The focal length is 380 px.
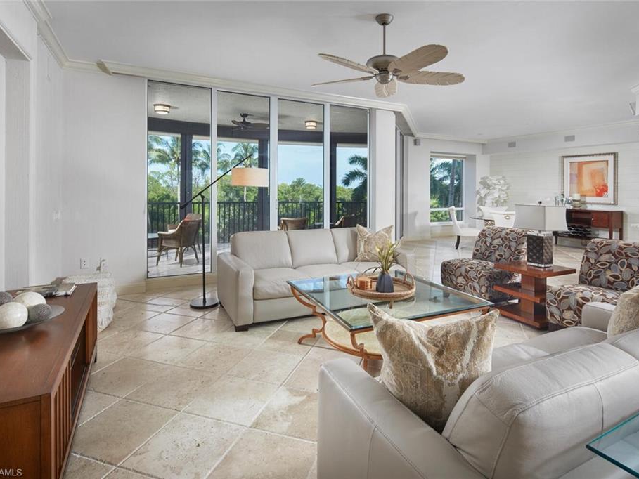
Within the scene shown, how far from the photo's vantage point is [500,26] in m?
3.48

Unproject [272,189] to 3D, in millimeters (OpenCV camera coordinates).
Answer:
(-687, -739, 5685)

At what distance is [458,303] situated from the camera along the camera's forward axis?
2.65 m

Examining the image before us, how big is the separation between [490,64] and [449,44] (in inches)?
35.5

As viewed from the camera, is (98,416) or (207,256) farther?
(207,256)

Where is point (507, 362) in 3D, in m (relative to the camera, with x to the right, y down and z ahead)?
(0.86, 0.56, 1.72)

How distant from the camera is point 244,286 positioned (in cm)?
338

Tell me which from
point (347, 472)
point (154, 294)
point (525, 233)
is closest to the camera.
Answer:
point (347, 472)

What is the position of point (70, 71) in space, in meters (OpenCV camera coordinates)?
(-2.84, -1.91, 4.50)

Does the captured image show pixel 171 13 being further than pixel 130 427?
Yes

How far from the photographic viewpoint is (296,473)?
1.67 meters

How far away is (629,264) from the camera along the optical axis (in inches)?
120

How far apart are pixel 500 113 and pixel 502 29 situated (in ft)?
13.1

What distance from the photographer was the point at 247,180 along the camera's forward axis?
13.7 ft

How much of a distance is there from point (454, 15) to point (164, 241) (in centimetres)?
412

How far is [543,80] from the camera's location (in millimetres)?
5081

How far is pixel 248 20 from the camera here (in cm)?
344

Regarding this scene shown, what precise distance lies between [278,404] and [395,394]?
1252 millimetres

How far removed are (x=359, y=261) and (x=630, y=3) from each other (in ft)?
10.8

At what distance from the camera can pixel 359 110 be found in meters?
6.34

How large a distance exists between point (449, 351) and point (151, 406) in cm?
187

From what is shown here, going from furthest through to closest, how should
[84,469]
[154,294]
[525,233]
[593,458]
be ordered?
[154,294]
[525,233]
[84,469]
[593,458]
